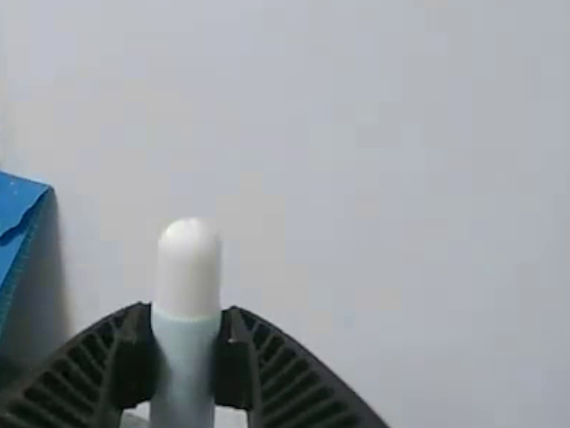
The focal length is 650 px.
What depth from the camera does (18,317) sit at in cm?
65.6

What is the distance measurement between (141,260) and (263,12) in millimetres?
240

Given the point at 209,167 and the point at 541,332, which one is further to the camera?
the point at 209,167

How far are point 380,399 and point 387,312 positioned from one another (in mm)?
74

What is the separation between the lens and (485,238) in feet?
1.423

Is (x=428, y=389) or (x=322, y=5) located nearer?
(x=322, y=5)

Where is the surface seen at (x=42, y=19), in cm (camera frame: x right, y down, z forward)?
(-20.4, -16.4, 53.4)

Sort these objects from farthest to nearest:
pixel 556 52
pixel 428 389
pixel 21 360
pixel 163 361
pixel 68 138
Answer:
pixel 21 360 → pixel 68 138 → pixel 428 389 → pixel 556 52 → pixel 163 361

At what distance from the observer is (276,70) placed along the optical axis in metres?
0.459

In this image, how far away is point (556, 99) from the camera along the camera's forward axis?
391 millimetres

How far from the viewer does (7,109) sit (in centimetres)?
57.9

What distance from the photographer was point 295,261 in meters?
0.500

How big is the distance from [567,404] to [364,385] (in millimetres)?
137

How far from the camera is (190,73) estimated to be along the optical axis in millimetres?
489

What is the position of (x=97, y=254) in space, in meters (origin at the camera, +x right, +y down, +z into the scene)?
(-0.170, 0.037, 0.584)

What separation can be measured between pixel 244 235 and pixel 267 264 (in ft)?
0.095

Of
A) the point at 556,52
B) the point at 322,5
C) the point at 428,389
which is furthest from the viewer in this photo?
the point at 428,389

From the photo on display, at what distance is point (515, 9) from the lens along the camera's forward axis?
1.263 feet

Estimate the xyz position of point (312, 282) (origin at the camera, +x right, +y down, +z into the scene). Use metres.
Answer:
(0.021, 0.051, 0.499)

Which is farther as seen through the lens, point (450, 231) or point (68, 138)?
point (68, 138)

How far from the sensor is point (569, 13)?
0.375 metres

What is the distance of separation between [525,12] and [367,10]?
93mm

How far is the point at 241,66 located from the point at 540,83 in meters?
0.197
